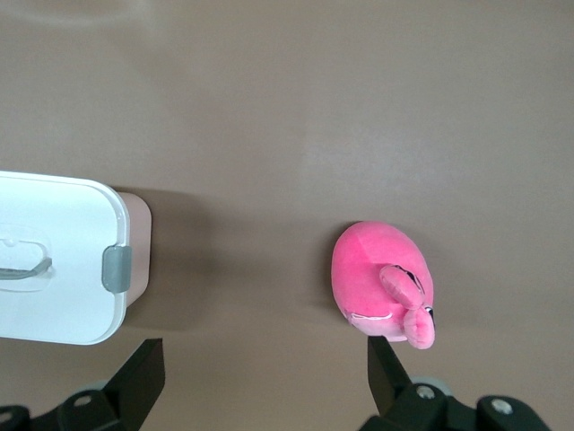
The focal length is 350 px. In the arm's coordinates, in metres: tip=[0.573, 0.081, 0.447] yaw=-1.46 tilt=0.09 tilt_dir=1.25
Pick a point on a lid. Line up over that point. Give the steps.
Lid: pixel (65, 226)
Where the gripper would land: (302, 231)
Error right in the image ≈ -0.318 m
Error up in the image ≈ 0.026 m
Image right, in the arm's axes = (cos(yaw), sin(yaw)) = (cos(-1.46), sin(-1.46)) = (0.111, -0.994)
Image up, in the arm's axes = (-sin(yaw), cos(yaw)) = (0.994, 0.111)
Move = error right * image right + error up * image up = -0.318 * (0.111, -0.994) + 0.026 * (0.994, 0.111) = (-0.009, 0.319) m
Target = tip + move = (0.573, 0.081) + (-0.009, 0.319) = (0.564, 0.400) m
Length of the move = sqrt((-0.009)^2 + 0.319^2) = 0.319 m
Lined up to begin with (within 0.02 m)? 0.319 >= 0.02, so no
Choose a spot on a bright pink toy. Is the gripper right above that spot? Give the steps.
Bright pink toy: pixel (381, 280)
Where the gripper would land: (302, 231)
Error right in the image ≈ 0.106 m
Error up in the image ≈ -0.043 m
Image right, in the arm's axes = (cos(yaw), sin(yaw)) = (cos(-1.46), sin(-1.46)) = (0.111, -0.994)
Image up, in the arm's axes = (-sin(yaw), cos(yaw)) = (0.994, 0.111)
Move = error right * image right + error up * image up = 0.106 * (0.111, -0.994) + (-0.043) * (0.994, 0.111) = (-0.031, -0.110) m
Target = tip + move = (0.573, 0.081) + (-0.031, -0.110) = (0.542, -0.029) m
Length of the move = sqrt((-0.031)^2 + (-0.110)^2) = 0.114 m
Lined up (within 0.02 m)? 0.114 >= 0.02, so no
